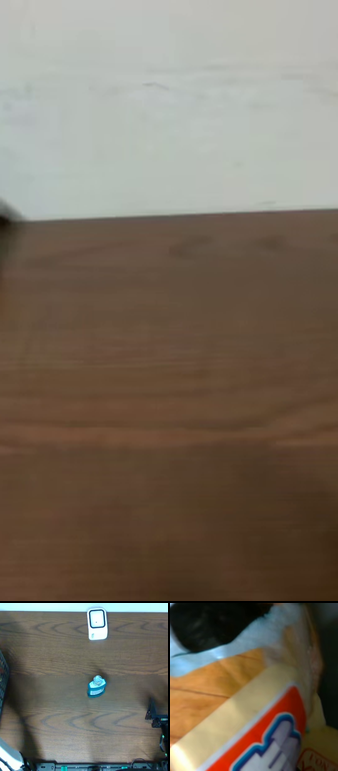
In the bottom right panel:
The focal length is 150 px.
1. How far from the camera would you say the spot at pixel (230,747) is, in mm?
Roughly 55 mm.
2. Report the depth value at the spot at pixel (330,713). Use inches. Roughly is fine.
Maybe 5 in.
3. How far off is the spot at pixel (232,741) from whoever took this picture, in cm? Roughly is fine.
6 cm from the camera.
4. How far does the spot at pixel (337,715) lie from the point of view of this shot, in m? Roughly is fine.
The spot at pixel (337,715) sits about 0.13 m away.
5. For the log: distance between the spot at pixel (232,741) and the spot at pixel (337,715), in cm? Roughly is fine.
About 11 cm.
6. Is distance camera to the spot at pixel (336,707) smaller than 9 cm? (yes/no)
No
